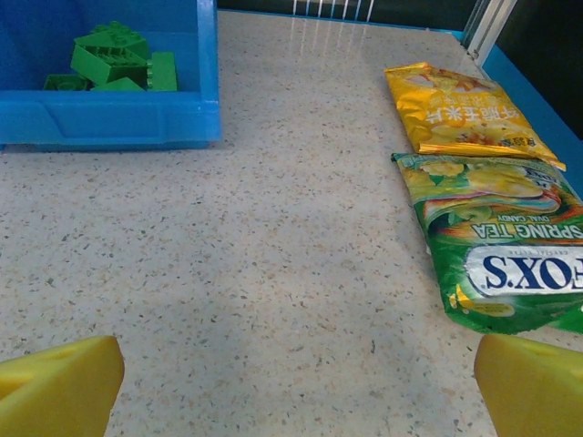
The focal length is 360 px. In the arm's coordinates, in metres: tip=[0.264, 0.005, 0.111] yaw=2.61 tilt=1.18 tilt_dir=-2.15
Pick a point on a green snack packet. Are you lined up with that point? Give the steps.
Green snack packet: at (501, 238)
Going straight down, the gripper lands at: (274, 433)
Gap right in the picture: about 0.140 m
Gap up in the picture: about 0.105 m
Picture right, in the arm's axes = (cos(yaw), sin(yaw)) = (cos(2.61), sin(2.61)) = (-0.862, 0.507)
Picture up, in the arm's axes = (-sin(yaw), cos(yaw)) = (-0.507, -0.862)
Move = gap right * picture right + gap up * picture up = 0.140 * (-0.862, 0.507) + 0.105 * (-0.507, -0.862) = (-0.174, -0.020) m
Target = tip + move = (0.264, 0.005) + (-0.174, -0.020) = (0.090, -0.015) m
Length of the move = sqrt((-0.174)^2 + (-0.020)^2) = 0.175 m
Lined up (within 0.02 m)? 0.175 >= 0.02, so no
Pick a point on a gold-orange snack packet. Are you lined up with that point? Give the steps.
Gold-orange snack packet: at (465, 107)
Going straight down, the gripper lands at: (274, 433)
Gap right in the picture: about 0.168 m
Gap up in the picture: about 0.265 m
Picture right, in the arm's axes = (cos(yaw), sin(yaw)) = (cos(2.61), sin(2.61)) = (-0.862, 0.507)
Picture up, in the arm's axes = (-sin(yaw), cos(yaw)) = (-0.507, -0.862)
Move = gap right * picture right + gap up * picture up = 0.168 * (-0.862, 0.507) + 0.265 * (-0.507, -0.862) = (-0.279, -0.143) m
Target = tip + move = (0.264, 0.005) + (-0.279, -0.143) = (-0.015, -0.138) m
Length of the move = sqrt((-0.279)^2 + (-0.143)^2) = 0.314 m
Lined up (within 0.02 m)? 0.314 >= 0.02, so no
